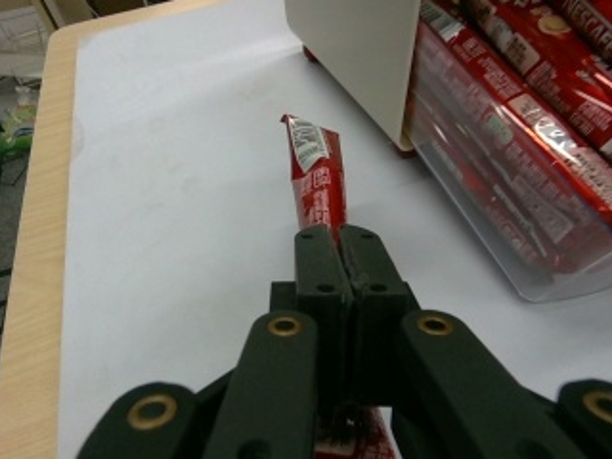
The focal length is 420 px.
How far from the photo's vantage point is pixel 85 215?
226mm

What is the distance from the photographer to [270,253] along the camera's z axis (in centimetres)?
19.9

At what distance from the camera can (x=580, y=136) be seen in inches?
6.41

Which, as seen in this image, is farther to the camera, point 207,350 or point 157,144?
point 157,144

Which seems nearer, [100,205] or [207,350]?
[207,350]

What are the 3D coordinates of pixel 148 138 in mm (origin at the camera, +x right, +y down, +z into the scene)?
(-101, -58, 263)

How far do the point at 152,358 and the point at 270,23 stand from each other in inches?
11.62

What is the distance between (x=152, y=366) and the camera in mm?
167

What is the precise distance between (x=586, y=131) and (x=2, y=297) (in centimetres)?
121.2

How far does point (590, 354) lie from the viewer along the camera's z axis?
6.20 inches

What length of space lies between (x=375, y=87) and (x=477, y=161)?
0.07 meters

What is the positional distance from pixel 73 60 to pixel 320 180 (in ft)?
1.12

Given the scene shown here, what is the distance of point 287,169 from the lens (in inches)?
9.25

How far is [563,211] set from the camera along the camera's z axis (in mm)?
135

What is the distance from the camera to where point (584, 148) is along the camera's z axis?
148 millimetres

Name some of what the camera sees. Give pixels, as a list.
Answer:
- clear tray (567, 274)

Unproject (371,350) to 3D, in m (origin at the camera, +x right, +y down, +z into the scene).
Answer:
(0.013, 0.024, 0.081)

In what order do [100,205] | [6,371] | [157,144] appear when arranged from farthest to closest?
[157,144] → [100,205] → [6,371]
